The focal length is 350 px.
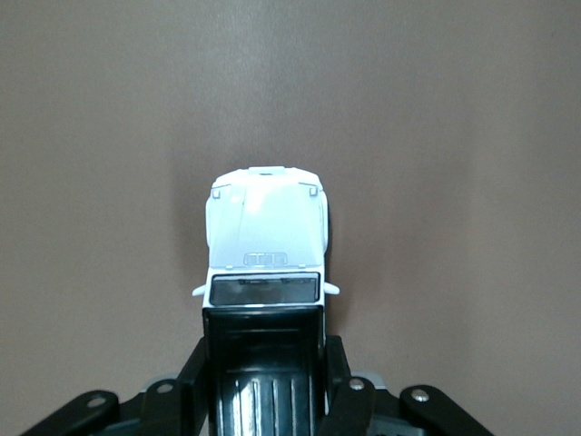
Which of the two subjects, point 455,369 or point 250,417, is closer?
point 250,417

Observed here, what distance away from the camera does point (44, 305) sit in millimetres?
174

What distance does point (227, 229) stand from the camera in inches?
5.57

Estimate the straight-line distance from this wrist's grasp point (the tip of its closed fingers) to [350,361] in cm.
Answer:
4.2

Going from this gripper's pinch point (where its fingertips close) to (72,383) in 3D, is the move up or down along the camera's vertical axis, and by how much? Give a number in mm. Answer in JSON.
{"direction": "down", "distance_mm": 20}

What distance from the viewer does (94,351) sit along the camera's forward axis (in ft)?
0.576

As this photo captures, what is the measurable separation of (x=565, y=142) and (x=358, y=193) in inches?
4.03

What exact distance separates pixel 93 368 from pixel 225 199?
116 mm

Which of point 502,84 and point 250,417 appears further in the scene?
point 502,84

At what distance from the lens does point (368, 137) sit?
0.167 m

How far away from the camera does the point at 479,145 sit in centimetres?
16.8

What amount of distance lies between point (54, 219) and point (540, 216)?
23.8 cm

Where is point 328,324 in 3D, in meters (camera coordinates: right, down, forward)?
(0.017, 0.051, 0.175)

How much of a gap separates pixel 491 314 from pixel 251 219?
129 mm

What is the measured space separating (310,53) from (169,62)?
0.219ft

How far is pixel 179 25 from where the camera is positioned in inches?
6.42

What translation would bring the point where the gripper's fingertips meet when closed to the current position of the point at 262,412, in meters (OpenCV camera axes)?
(-0.001, 0.007, -0.037)

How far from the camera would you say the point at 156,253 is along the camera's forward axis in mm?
172

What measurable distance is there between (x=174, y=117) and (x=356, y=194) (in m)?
0.094

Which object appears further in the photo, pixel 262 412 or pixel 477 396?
pixel 477 396

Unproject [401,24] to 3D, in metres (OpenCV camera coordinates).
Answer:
(0.051, -0.092, 0.163)

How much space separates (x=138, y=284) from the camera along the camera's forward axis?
17.3 centimetres

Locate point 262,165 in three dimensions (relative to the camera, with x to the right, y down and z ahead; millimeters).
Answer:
(-15, -27, 168)

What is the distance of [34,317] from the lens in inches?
6.85

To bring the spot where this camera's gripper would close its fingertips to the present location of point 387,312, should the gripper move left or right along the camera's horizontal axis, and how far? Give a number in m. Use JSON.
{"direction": "right", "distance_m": 0.057}
